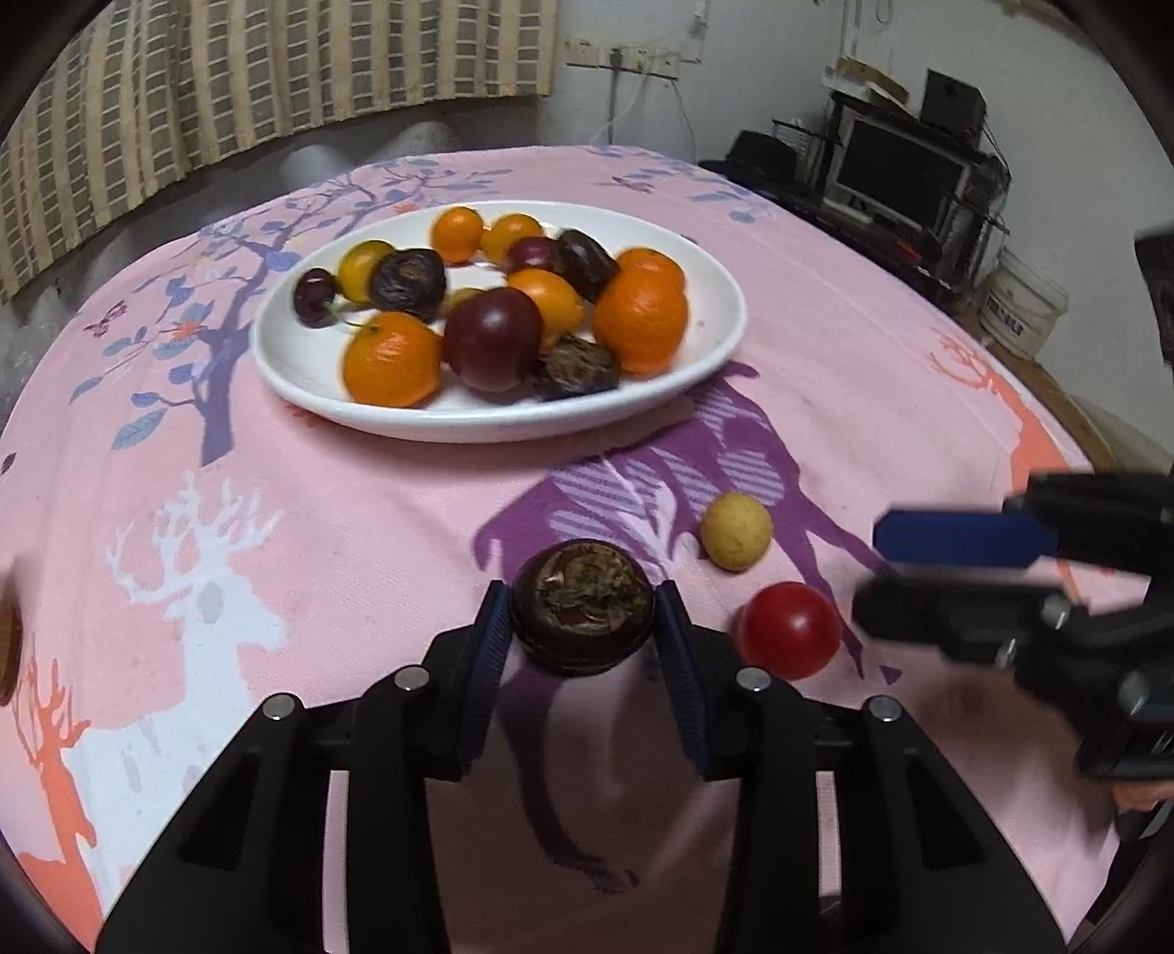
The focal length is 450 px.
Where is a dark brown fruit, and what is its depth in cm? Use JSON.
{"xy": [582, 602], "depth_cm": 10.6}
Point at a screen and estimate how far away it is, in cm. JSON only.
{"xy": [903, 177], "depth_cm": 85.3}
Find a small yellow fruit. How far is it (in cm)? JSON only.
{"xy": [736, 530], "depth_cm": 13.4}
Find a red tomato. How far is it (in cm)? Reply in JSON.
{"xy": [789, 630], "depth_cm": 10.8}
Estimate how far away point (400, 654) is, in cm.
11.8
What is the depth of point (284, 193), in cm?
67.3
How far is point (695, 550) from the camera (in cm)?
15.0
